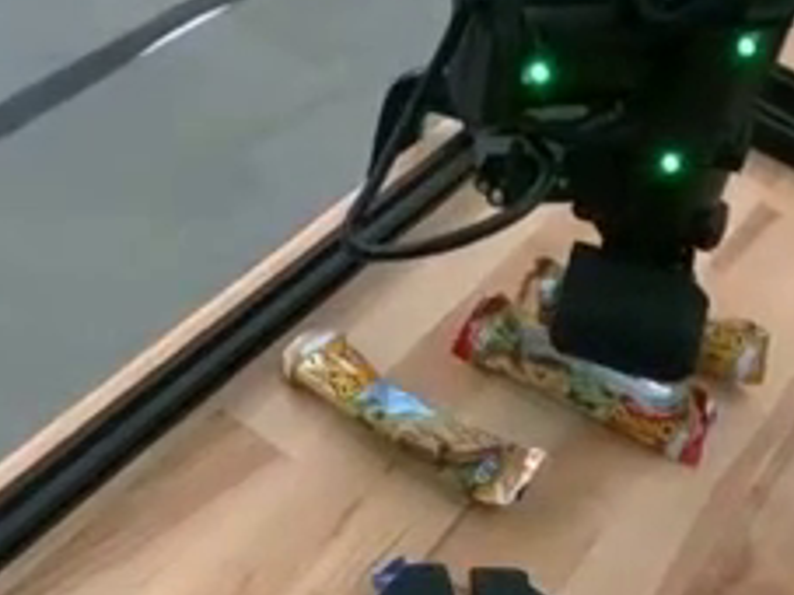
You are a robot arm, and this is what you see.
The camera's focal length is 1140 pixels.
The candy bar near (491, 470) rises 2.2 cm from the table.
